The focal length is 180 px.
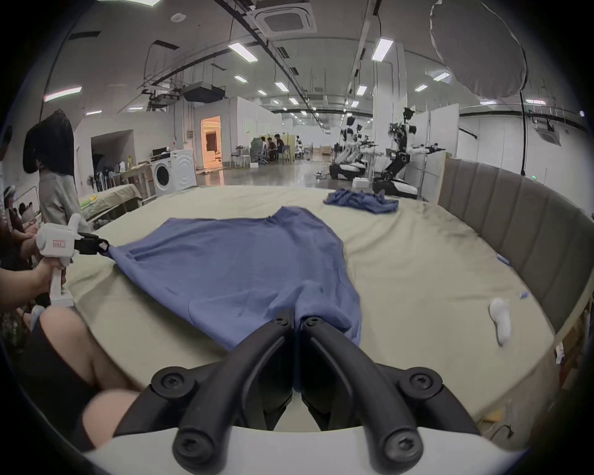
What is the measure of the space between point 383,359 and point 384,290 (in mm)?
154

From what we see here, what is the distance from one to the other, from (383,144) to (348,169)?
8.588ft

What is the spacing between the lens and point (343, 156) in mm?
3805

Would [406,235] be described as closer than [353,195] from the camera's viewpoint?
Yes

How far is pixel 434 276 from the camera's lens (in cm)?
34.6

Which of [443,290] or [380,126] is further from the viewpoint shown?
[380,126]

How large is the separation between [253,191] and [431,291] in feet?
3.137

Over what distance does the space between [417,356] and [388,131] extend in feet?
21.200

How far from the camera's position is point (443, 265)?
382 mm

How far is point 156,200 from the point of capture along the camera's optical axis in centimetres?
96.1

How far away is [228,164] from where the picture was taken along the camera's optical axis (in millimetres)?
6827

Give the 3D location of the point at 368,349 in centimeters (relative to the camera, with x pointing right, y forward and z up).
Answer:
(10.5, 21.2, -16.4)

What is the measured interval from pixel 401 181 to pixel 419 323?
2873 millimetres

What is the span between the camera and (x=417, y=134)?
2.758 meters

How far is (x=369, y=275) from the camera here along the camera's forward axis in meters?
0.364

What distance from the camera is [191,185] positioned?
277.0cm

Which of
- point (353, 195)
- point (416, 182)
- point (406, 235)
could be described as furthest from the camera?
point (416, 182)

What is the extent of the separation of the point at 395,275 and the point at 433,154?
3311mm

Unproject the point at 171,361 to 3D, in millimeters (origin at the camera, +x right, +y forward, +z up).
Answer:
(-184, 172, -182)

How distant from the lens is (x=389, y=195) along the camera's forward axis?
2.277 metres

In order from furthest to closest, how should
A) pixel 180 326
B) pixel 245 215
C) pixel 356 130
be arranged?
pixel 356 130 > pixel 245 215 > pixel 180 326

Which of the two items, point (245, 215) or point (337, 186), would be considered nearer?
point (245, 215)

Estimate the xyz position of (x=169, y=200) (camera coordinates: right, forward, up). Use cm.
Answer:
(-80.5, 91.0, 23.6)
